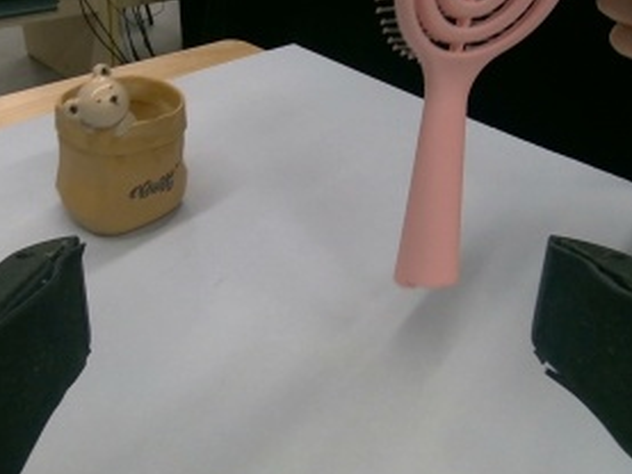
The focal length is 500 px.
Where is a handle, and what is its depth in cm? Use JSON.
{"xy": [427, 256], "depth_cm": 23.0}
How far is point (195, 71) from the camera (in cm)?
58.7
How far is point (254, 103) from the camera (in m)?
0.497
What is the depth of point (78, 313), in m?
0.086
